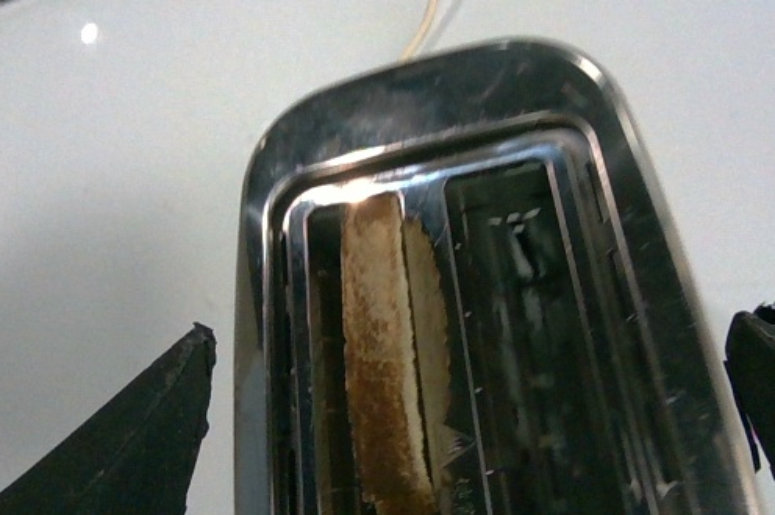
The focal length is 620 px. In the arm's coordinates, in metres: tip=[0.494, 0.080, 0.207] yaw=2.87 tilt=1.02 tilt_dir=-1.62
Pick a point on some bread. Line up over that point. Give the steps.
Bread: pixel (388, 261)
Going straight down, the gripper lands at: (578, 452)
Gap right in the image ≈ -0.031 m
Gap up in the image ≈ 0.037 m
Image right, in the arm's axes = (cos(yaw), sin(yaw)) = (cos(2.87), sin(2.87)) = (-0.963, 0.268)
Image up, in the arm's axes = (-sin(yaw), cos(yaw)) = (-0.268, -0.963)
Move = gap right × image right + gap up × image up = -0.031 × (-0.963, 0.268) + 0.037 × (-0.268, -0.963) = (0.020, -0.044) m
New position = tip + move = (0.494, 0.080) + (0.020, -0.044) = (0.514, 0.036) m
Distance to move = √(0.020² + (-0.044)²) = 0.048 m
Lined up already (within 0.02 m)? 0.048 ≥ 0.02, so no
